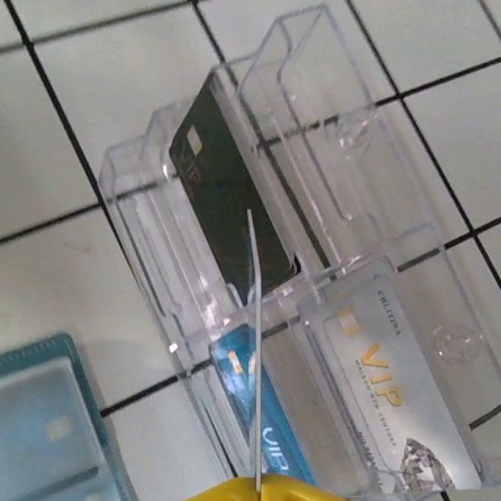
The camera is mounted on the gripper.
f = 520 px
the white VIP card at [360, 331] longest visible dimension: 9 centimetres
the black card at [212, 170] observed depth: 23 centimetres
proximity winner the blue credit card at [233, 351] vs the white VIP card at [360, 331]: the white VIP card
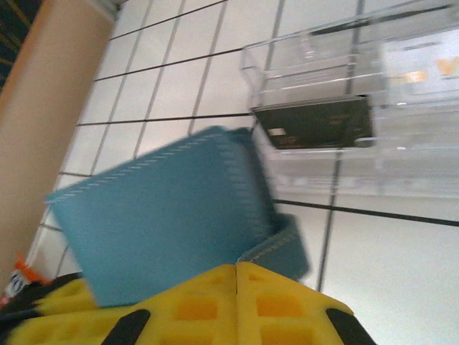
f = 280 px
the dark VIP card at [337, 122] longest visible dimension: 9 centimetres
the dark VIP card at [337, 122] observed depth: 22 centimetres
